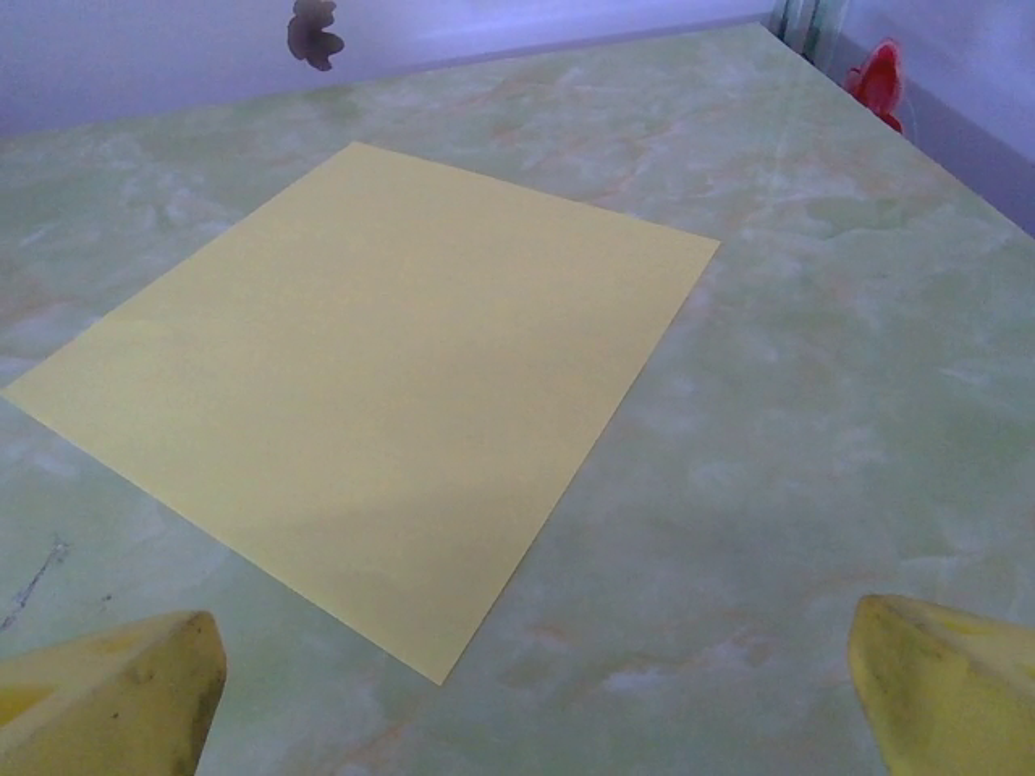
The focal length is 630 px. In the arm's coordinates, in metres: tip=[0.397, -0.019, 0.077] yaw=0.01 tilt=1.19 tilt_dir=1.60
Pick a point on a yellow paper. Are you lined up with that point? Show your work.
Yellow paper: pixel (367, 388)
Spot straight below the gripper: (549, 751)
Gap right in the image: about -0.058 m
Gap up in the image: about 0.111 m
Image right, in the arm's axes = (cos(yaw), sin(yaw)) = (cos(0.01), sin(0.01)) = (1.000, 0.010)
Image up, in the arm's axes = (-sin(yaw), cos(yaw)) = (-0.010, 1.000)
Move = gap right * image right + gap up * image up = -0.058 * (1.000, 0.010) + 0.111 * (-0.010, 1.000) = (-0.059, 0.110) m
Target = tip + move = (0.397, -0.019) + (-0.059, 0.110) = (0.338, 0.091) m
Length of the move = sqrt((-0.059)^2 + 0.110^2) = 0.125 m
Lined up (within 0.02 m)? 0.125 >= 0.02, so no
